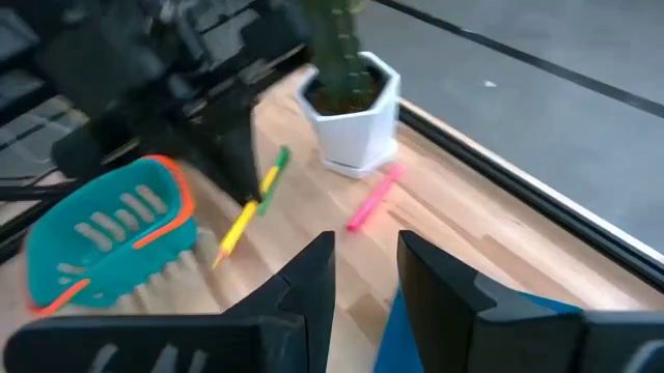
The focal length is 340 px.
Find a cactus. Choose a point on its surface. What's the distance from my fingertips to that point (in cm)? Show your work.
Where the fingertips would meet: pixel (371, 244), depth ~ 10.9 cm
Cactus: pixel (344, 78), depth ~ 42.5 cm
Ahead = object depth - fingertip depth = 42.5 - 10.9 = 31.6 cm
Right of the fingertips ~ -0.2 cm
Down from the fingertips ~ -15.6 cm
Distance = sqrt(ahead**2 + right**2 + down**2) = sqrt(31.6**2 + (-0.2)**2 + (-15.6)**2) = 35.2 cm
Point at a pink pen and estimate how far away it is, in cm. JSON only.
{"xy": [356, 222], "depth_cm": 48.3}
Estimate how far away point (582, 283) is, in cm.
39.3
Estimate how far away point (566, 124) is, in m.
1.601
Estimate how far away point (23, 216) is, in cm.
61.9
